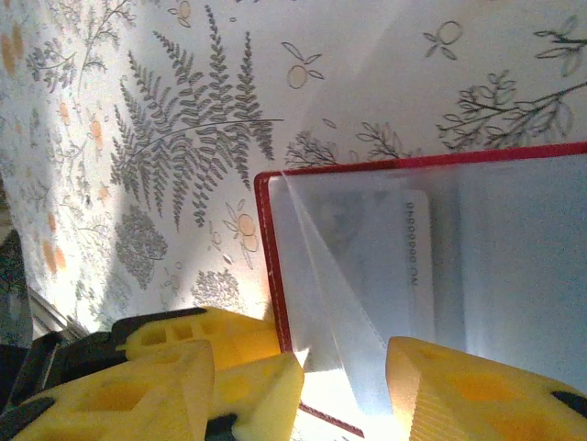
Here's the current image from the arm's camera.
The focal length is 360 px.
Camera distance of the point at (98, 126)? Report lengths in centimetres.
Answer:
approx. 24.0 centimetres
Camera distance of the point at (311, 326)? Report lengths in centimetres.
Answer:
approx. 14.1 centimetres
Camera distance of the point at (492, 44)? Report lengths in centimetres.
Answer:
approx. 8.6 centimetres
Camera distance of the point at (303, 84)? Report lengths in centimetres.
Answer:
approx. 12.5 centimetres
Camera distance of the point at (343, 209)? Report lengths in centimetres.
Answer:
approx. 12.1 centimetres
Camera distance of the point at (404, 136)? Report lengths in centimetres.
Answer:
approx. 10.6 centimetres
